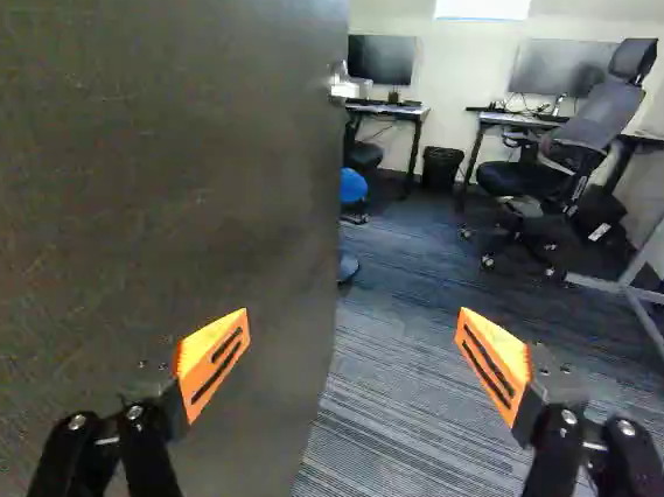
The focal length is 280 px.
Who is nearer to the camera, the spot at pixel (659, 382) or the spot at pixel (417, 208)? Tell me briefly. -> The spot at pixel (659, 382), I think.
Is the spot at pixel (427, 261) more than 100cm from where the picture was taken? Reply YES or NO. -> YES
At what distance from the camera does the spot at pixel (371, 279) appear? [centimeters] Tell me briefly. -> Maybe 159cm.
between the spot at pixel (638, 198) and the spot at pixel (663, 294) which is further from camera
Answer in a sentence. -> The spot at pixel (638, 198), it's more distant.
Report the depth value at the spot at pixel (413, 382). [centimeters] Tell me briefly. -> Around 106cm.
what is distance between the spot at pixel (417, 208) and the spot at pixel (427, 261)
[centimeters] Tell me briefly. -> Best guess: 83cm.
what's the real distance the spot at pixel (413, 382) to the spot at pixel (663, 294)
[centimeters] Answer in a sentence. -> My estimate is 151cm.
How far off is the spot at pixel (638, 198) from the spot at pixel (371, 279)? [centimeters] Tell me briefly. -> Estimated: 208cm.
